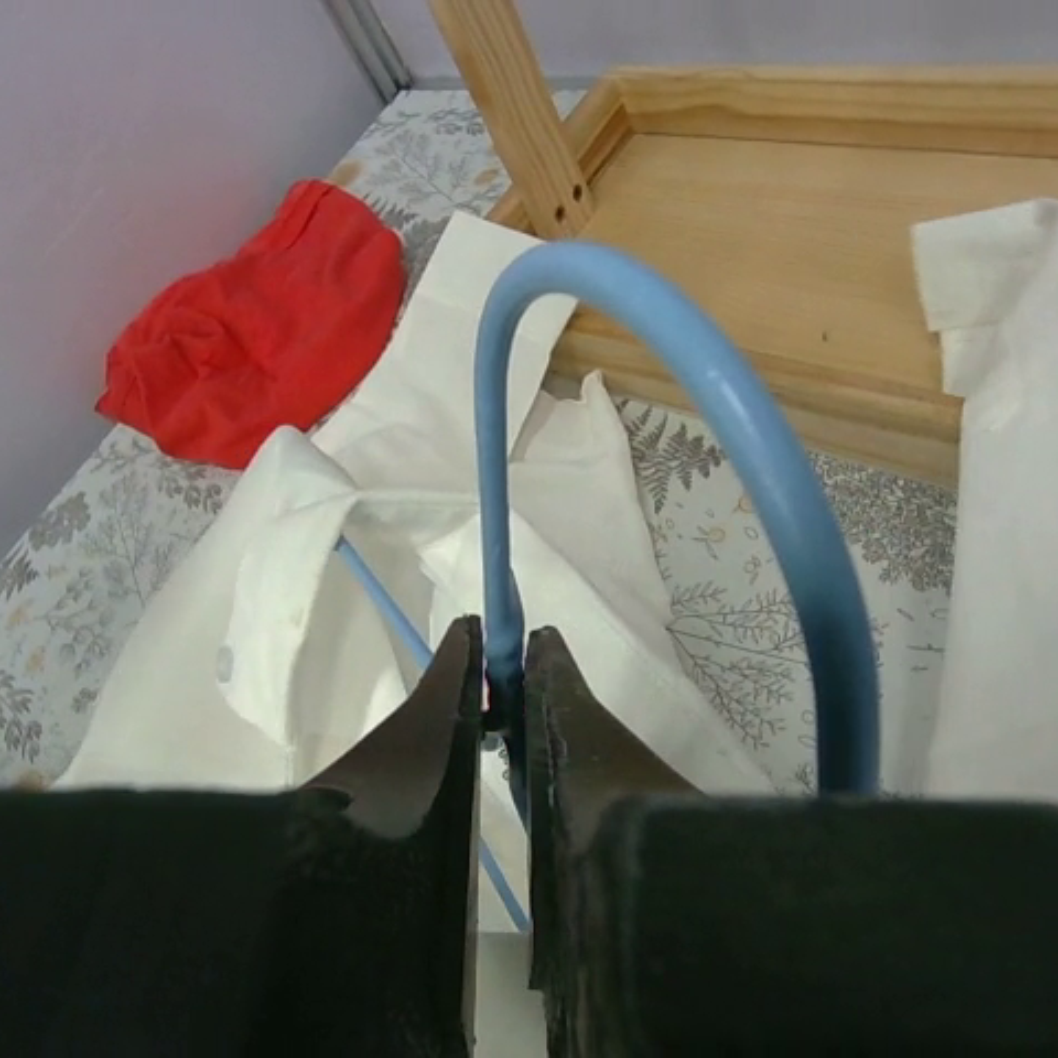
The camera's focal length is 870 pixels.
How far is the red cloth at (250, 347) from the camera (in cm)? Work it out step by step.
Physical size ≈ 24.0 cm
Opposite edges: (146, 433), (392, 232)
Size in pixels = sqrt((392 - 146)^2 + (433 - 232)^2) = 318 px
Distance = focal length * physical size / size in pixels = 870 * 24.0 / 318 = 65.7 cm
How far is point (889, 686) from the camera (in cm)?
37.0
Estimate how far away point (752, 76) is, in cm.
55.2
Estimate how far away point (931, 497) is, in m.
0.41
